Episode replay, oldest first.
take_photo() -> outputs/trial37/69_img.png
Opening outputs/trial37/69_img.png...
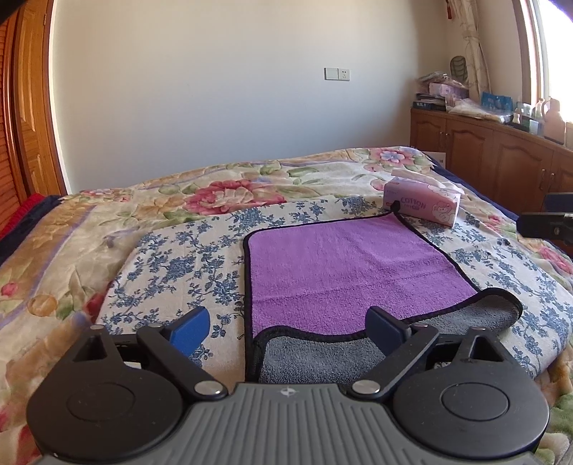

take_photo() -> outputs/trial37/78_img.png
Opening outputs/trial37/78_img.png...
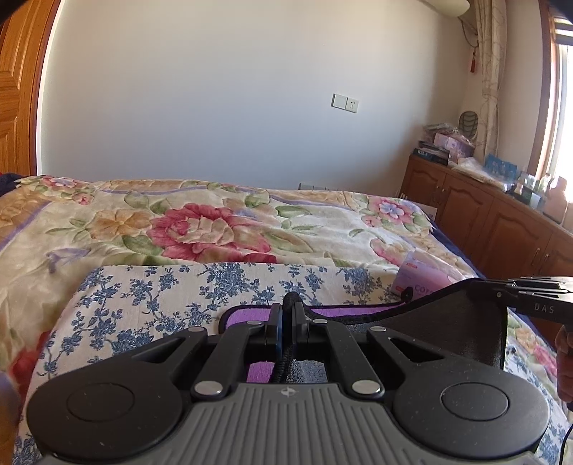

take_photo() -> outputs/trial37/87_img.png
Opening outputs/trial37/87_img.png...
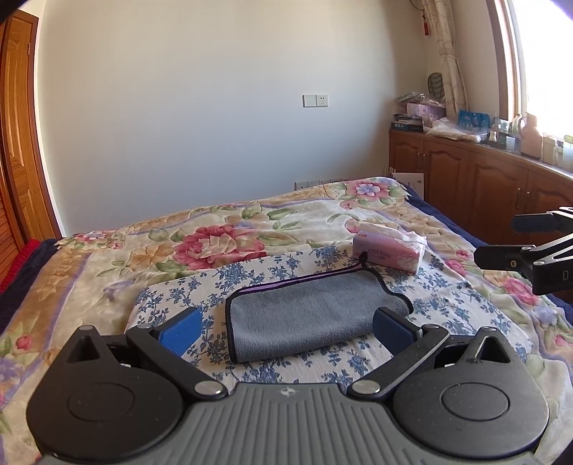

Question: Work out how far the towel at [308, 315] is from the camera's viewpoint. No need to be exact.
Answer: About 17 inches.

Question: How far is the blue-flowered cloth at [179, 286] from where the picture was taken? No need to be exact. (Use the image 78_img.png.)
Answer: About 14 inches.

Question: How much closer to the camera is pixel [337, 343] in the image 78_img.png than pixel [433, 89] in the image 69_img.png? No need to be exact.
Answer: 52 inches.

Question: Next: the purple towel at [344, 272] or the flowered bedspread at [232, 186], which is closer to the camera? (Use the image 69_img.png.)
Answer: The purple towel.

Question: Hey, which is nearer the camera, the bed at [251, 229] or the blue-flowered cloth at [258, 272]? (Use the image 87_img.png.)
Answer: The blue-flowered cloth.

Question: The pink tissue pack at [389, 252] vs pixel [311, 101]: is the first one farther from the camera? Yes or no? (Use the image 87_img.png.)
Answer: No.

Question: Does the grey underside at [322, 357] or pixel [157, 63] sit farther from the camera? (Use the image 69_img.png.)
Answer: Pixel [157, 63].

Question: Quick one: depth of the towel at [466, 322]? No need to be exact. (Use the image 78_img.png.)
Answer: About 8 inches.

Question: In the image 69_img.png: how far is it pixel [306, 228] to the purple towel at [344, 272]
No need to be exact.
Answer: About 6 inches.

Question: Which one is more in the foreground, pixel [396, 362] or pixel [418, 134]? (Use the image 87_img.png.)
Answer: Pixel [396, 362].

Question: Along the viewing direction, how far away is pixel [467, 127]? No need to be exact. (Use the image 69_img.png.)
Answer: About 46 inches.

